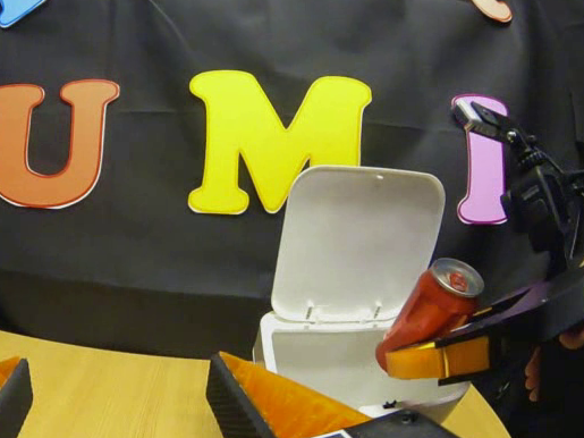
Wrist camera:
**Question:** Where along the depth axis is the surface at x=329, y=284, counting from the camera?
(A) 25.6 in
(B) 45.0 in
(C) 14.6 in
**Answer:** C

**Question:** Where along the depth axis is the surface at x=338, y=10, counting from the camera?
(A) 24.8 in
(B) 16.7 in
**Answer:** A

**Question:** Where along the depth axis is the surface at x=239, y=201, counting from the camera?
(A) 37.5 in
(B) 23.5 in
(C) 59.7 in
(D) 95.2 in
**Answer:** B

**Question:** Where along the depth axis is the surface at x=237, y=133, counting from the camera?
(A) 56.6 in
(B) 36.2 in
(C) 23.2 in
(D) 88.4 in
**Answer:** C

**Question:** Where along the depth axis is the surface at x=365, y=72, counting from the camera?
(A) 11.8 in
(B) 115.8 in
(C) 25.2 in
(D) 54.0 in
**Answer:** C

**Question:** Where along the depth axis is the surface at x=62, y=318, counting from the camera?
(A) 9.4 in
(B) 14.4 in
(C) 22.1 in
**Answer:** C

